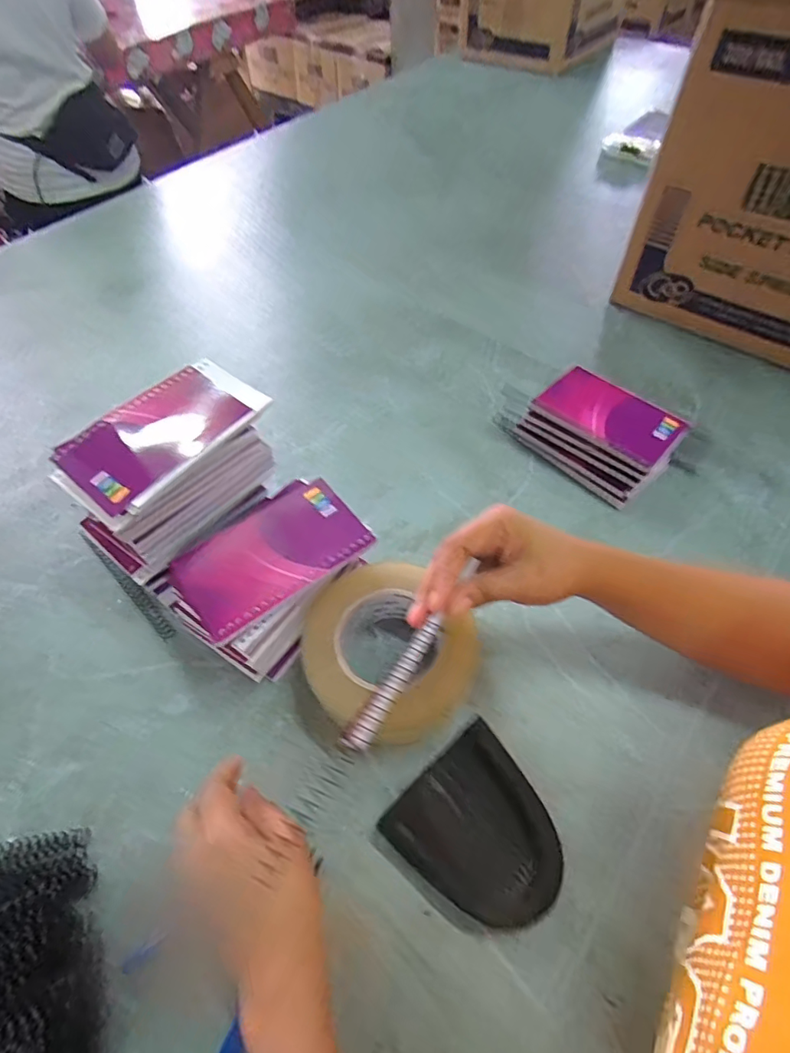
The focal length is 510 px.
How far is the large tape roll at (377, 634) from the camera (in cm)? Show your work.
Endpoints: (389, 561), (389, 745)
Physical size ≈ 14.2 cm
Size in the image = 745 − 561 = 184 px
Depth = focal length × physical size ÷ size in the image = 510 × 14.2 ÷ 184 = 39.4 cm
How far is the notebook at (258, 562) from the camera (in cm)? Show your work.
Endpoints: (190, 610), (347, 506)
Physical size ≈ 14.1 cm
Size in the image = √((347 − 190)² + (610 − 506)²) = 188 px
Depth = focal length × physical size ÷ size in the image = 510 × 14.1 ÷ 188 = 38.2 cm
